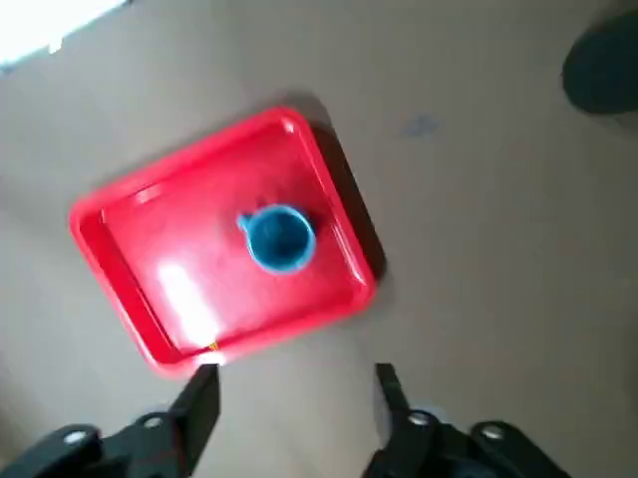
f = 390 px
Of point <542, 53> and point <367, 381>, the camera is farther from point <367, 381>.
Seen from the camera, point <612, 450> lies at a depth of 54.1 cm.
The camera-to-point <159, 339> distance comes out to 54.0 cm.
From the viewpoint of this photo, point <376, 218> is 48.4 cm away.
